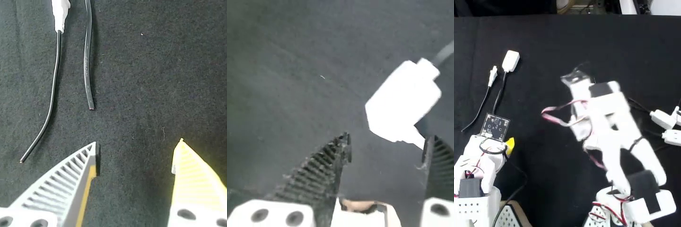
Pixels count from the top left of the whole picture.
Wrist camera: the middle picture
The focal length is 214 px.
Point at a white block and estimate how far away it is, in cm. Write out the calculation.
Pixel: (401, 101)
Endpoints: (377, 89), (431, 108)
Apparent size = √((431 - 377)² + (108 - 89)²) = 57 px
Physical size ≈ 4.4 cm
Depth = focal length · physical size / apparent size = 214 · 4.4 / 57 = 16.5 cm
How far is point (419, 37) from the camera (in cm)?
13.8
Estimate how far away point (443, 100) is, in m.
0.161
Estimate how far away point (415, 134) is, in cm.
17.9
